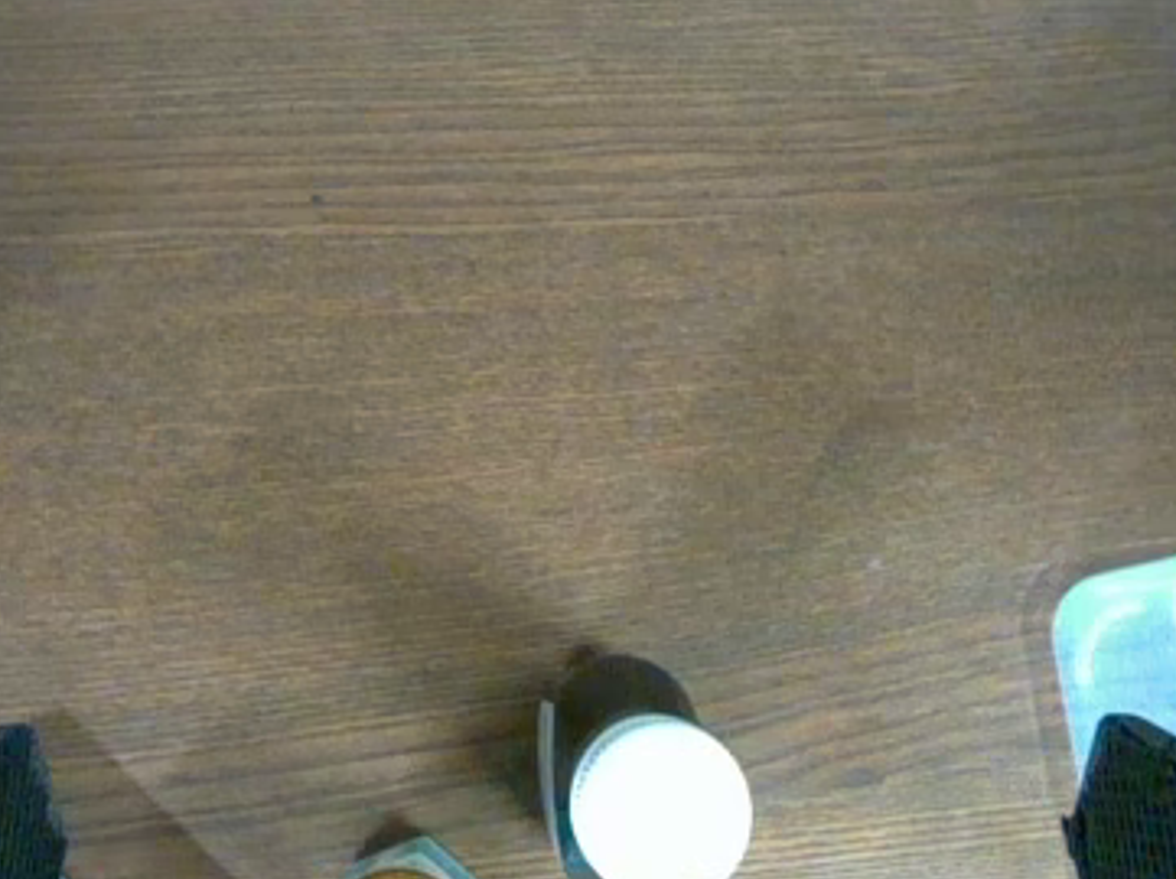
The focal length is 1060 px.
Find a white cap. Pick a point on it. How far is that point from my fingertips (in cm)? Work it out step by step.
Where the fingertips would meet: at (563, 780), depth ≈ 9.5 cm
White cap: at (662, 805), depth ≈ 17.9 cm
Ahead = object depth − fingertip depth = 17.9 − 9.5 = 8.4 cm
Right of the fingertips ≈ 1.6 cm
Down from the fingertips ≈ 3.4 cm
Distance = √(ahead² + right² + down²) = √(8.4² + 1.6² + 3.4²) = 9.2 cm
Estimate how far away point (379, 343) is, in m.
0.312
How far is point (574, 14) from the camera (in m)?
0.346
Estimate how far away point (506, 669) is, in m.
0.290
